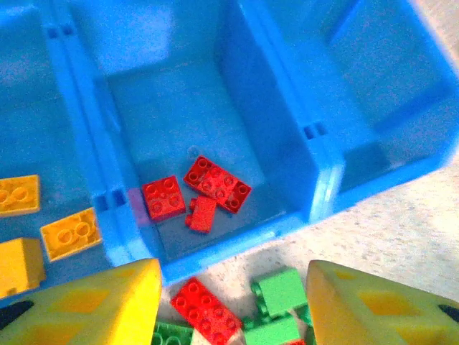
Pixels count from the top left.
To land the fingertips on the green brick at pixel x=280, y=290, translate the gripper 0.043 metres to the right, 0.139 metres down and 0.110 metres forward.
To line up with the yellow brick at pixel x=19, y=192, the gripper must shift left.
